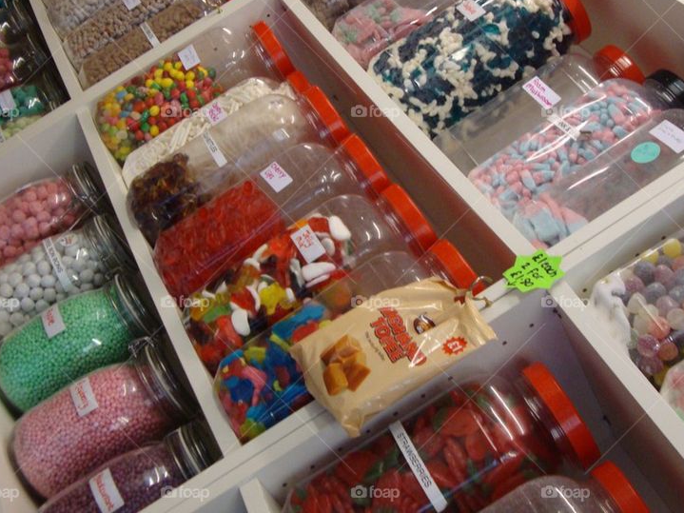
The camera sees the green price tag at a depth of 90.2cm.
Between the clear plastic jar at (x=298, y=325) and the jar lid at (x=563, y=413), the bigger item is the clear plastic jar.
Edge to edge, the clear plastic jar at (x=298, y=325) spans 13.1cm.
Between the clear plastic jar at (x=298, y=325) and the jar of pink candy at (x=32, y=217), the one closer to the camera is the clear plastic jar.
